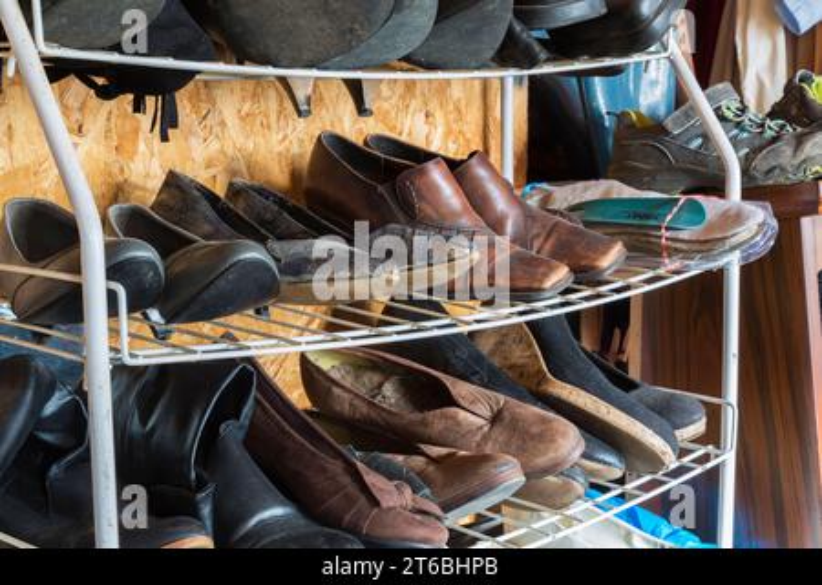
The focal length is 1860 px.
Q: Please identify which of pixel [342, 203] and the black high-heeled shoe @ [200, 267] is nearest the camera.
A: black high-heeled shoe @ [200, 267]
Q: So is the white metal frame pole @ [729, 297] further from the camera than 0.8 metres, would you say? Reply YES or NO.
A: YES
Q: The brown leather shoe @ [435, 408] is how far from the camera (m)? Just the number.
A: 1.64
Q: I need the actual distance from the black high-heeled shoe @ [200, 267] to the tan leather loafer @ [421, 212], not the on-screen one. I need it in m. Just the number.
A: 0.29
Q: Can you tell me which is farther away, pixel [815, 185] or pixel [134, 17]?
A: pixel [815, 185]
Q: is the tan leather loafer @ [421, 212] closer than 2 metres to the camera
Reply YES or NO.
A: YES
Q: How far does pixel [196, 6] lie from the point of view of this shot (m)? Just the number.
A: 1.43
